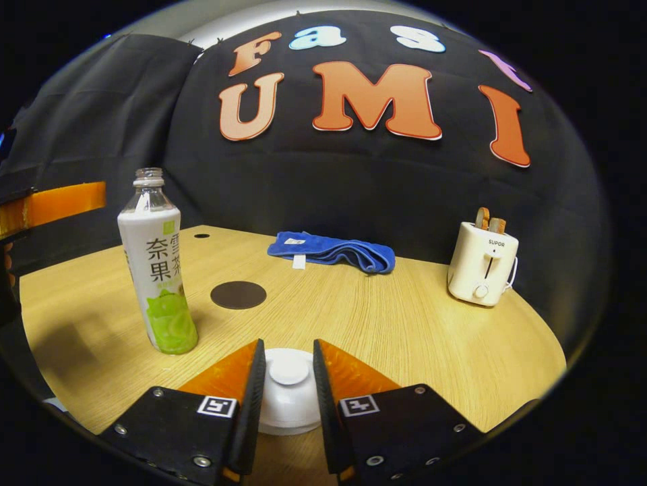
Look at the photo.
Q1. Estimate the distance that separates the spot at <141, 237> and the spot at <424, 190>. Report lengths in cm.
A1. around 55.0 centimetres

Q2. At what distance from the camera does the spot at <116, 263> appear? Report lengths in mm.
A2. around 374 millimetres

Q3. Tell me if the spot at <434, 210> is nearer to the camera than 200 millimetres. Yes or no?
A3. no

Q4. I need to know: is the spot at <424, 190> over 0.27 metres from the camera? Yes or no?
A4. yes

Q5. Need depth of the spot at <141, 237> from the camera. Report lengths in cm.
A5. around 12.5 centimetres

